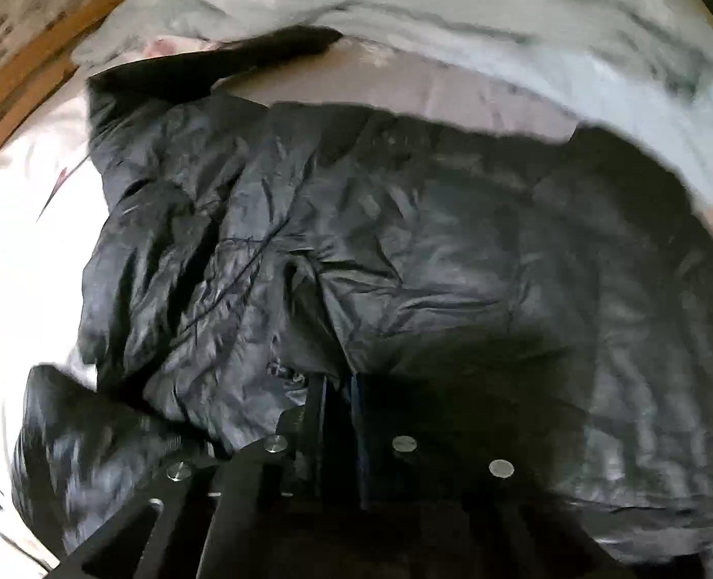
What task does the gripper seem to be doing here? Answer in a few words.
Handling or folding a garment
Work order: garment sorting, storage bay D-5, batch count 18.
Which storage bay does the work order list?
The work order lists storage bay D-5.
camera to pixel (453, 145) distance pls
Tell me briefly.
Estimated at 17 centimeters.
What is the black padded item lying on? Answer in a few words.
A bed with pale bedding
Compare the depth of pixel (421, 97) and pixel (373, 243). Which is farther? Answer in a sentence.
Pixel (421, 97) is the farther one.
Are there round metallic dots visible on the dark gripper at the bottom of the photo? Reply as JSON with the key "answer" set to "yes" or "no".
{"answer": "yes"}
Estimate depth: the black puffer jacket @ (390, 264). Answer in a sentence.
The depth is 14 centimeters.
